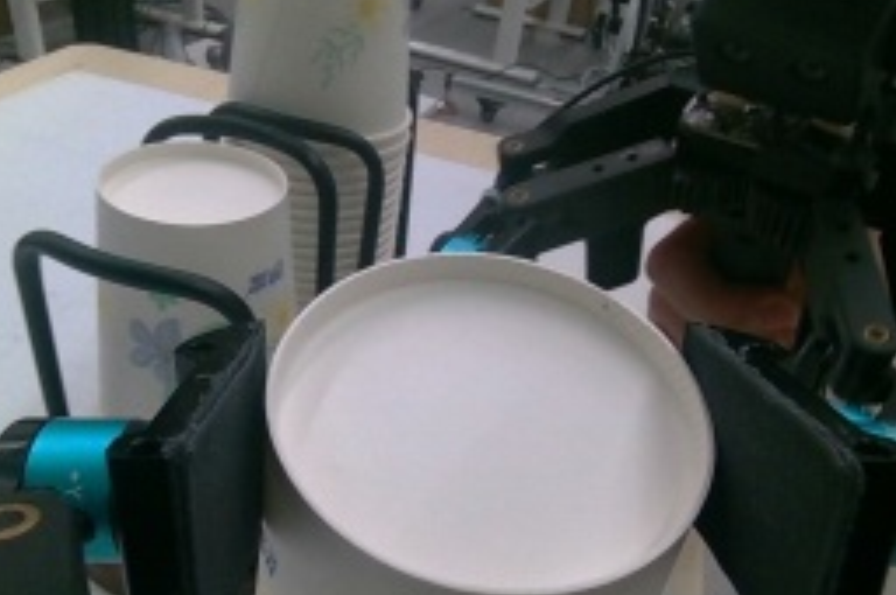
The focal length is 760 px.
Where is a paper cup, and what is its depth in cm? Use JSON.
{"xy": [484, 407], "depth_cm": 9.4}
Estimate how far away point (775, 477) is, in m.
0.082
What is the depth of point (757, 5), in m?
0.174
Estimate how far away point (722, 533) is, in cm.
9.3
